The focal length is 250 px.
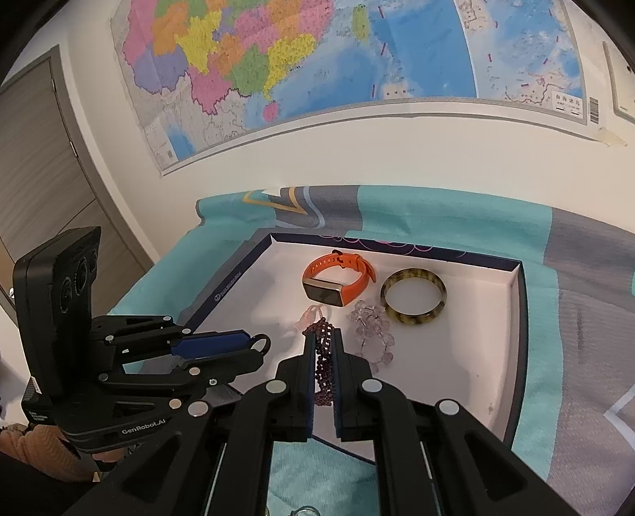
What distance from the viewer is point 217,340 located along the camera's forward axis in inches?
6.48

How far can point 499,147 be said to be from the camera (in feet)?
0.644

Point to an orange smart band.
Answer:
(338, 280)

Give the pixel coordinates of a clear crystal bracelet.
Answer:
[370, 325]

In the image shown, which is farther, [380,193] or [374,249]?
[380,193]

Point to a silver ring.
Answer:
(305, 514)

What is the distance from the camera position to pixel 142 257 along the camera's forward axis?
46.89 inches

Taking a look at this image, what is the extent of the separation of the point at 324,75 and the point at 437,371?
333 millimetres

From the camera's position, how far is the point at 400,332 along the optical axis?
0.629 ft

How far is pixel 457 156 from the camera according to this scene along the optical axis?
233 mm

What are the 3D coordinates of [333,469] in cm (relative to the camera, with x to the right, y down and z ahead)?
(1.0, 14.0, 12.2)

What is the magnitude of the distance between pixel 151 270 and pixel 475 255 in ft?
1.788

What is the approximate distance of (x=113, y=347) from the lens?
0.403 feet

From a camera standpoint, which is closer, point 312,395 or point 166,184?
point 312,395

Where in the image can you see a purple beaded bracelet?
(324, 362)

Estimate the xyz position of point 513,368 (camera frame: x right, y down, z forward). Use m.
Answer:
(0.138, 0.075, 0.122)

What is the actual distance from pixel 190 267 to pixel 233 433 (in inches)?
15.45

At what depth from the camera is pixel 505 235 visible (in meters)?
0.229

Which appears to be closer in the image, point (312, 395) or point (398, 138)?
point (312, 395)

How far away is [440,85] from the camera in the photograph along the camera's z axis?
0.628 feet

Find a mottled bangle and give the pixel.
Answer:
(413,297)

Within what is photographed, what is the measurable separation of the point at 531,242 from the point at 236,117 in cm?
46.5
